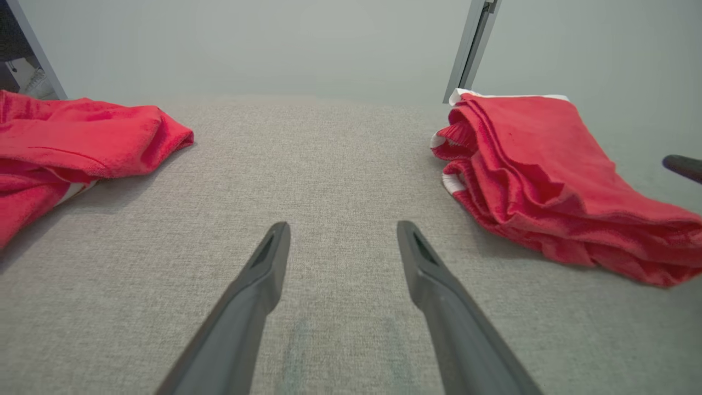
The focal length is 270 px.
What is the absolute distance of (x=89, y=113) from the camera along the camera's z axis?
0.22 meters

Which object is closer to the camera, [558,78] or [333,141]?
[333,141]

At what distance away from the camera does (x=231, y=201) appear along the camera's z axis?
0.20 m

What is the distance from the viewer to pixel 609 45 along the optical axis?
600 millimetres

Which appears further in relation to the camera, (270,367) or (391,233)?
(391,233)

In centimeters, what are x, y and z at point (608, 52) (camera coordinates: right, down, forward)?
(62.5, -38.4, 61.1)

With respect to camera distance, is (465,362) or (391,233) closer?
(465,362)

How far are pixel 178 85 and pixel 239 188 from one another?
24.05 inches

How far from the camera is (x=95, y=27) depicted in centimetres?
54.3

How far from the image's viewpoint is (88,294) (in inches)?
5.68

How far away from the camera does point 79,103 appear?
228 mm

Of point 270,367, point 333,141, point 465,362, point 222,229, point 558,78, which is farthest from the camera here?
point 558,78

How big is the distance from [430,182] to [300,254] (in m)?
0.13

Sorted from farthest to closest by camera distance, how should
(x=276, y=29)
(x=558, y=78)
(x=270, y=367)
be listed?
(x=558, y=78) > (x=276, y=29) > (x=270, y=367)

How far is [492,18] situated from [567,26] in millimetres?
177

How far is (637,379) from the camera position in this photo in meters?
0.13

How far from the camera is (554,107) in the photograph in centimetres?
21.9

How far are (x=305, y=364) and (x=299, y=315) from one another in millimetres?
24

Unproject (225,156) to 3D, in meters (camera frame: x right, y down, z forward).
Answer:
(-0.114, -0.049, 0.242)

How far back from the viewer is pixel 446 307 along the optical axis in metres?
0.07

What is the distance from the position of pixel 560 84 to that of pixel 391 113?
614 mm

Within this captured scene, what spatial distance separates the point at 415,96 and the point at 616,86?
1.743ft

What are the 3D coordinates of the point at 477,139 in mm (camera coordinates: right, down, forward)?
(90, -50, 188)
